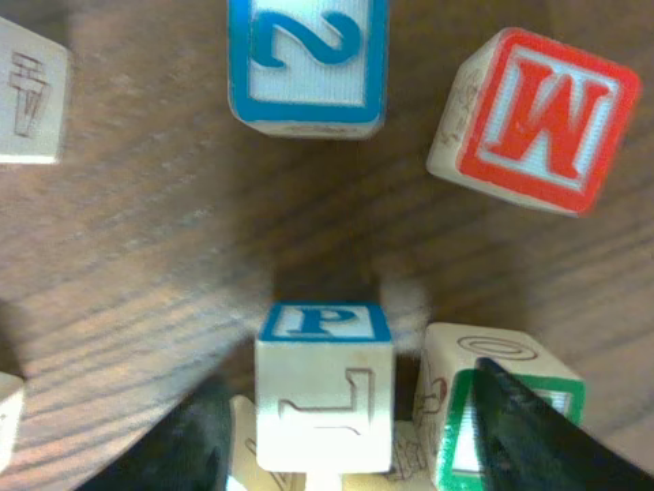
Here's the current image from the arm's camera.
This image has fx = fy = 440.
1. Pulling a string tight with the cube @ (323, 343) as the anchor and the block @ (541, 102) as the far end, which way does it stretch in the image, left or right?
right
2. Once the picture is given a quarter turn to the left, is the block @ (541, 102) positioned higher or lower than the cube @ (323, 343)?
higher
